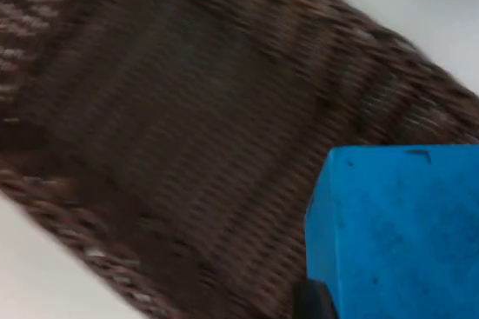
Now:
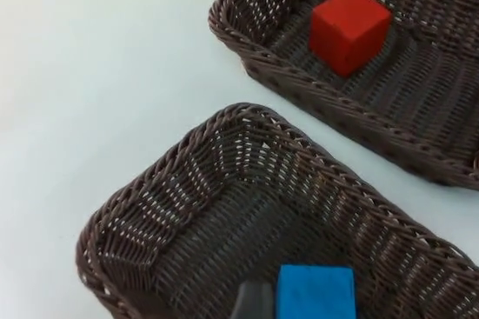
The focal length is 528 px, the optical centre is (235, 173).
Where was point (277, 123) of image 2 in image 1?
out of view
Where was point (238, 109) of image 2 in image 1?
out of view
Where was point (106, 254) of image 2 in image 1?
out of view
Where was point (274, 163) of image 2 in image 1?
out of view
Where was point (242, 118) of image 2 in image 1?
out of view
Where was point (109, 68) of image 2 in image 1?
out of view
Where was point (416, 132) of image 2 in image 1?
out of view
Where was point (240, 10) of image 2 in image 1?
out of view
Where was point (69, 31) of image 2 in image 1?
out of view
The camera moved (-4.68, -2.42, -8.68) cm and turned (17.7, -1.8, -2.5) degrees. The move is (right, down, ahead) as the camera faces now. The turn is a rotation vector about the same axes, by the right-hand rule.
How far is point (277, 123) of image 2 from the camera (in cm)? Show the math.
Match in image 1: out of view, so can't triangulate
Estimated depth ≈ 41.5 cm
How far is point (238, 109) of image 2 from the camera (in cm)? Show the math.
Match in image 1: out of view, so can't triangulate
Estimated depth ≈ 42.1 cm
